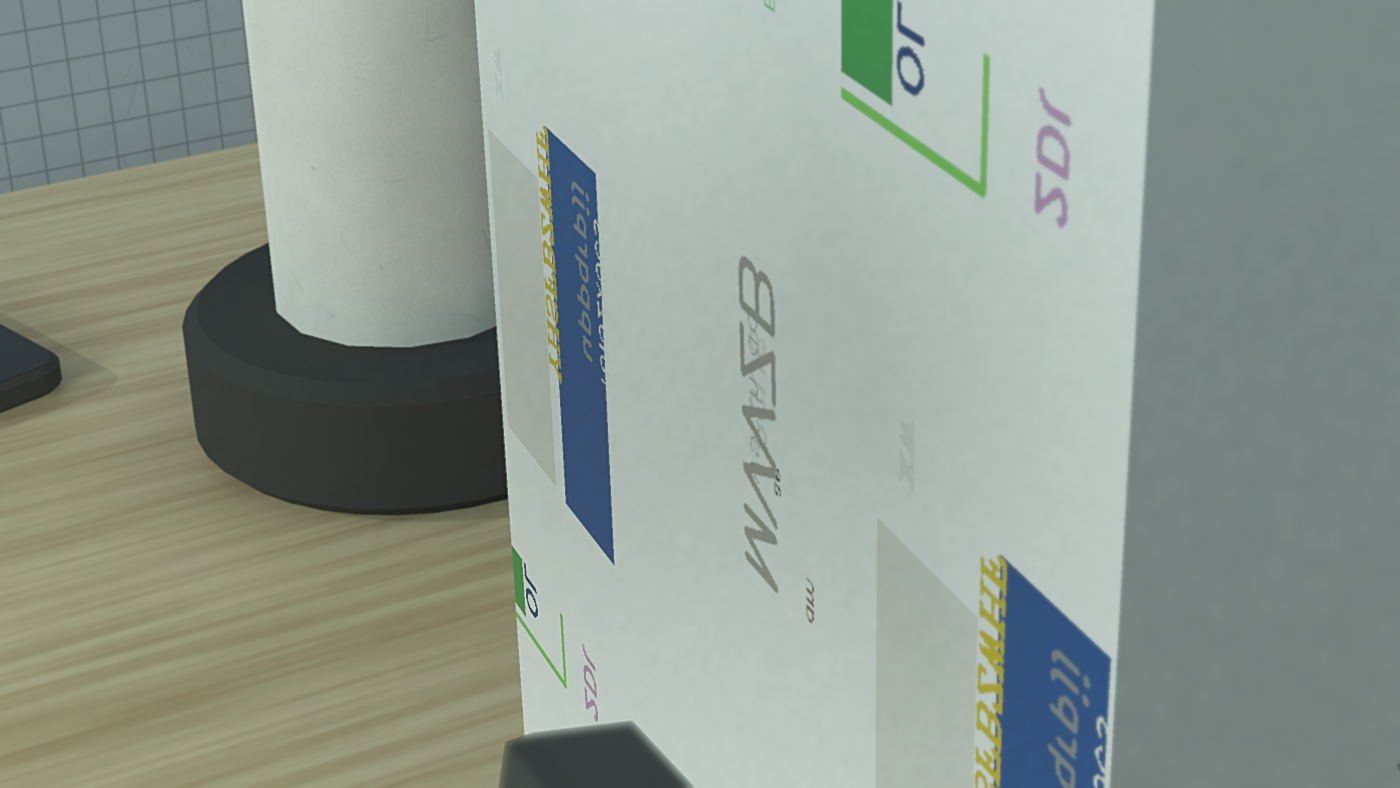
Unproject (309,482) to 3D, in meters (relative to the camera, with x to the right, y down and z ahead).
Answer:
(-0.092, 0.021, 0.595)

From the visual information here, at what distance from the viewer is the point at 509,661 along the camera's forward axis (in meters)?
0.541

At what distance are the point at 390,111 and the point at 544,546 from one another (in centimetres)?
19.4

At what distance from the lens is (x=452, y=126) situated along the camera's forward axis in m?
0.581

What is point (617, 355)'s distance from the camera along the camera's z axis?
35.3 centimetres

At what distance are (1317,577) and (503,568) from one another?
0.354 m

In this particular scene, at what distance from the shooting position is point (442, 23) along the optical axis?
0.570 metres

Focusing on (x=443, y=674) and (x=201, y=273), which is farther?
(x=201, y=273)

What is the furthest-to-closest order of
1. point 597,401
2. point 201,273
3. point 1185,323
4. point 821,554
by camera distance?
point 201,273 → point 597,401 → point 821,554 → point 1185,323

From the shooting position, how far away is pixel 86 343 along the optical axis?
69.1 centimetres

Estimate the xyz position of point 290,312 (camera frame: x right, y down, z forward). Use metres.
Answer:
(-0.099, -0.020, 0.613)

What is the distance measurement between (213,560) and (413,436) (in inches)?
2.13

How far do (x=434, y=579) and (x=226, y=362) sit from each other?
3.03 inches

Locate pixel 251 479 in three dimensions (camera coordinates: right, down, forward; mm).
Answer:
(-108, 21, 605)

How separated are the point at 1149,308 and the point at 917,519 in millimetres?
57

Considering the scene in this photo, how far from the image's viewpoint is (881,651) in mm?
285

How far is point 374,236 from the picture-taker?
0.589 meters

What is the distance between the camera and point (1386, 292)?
0.227 metres

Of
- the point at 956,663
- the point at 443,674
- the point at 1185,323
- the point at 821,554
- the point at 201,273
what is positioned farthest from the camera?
the point at 201,273

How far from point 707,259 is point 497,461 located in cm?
28.9

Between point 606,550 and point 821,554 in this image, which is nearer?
point 821,554

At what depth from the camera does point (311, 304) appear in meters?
0.604
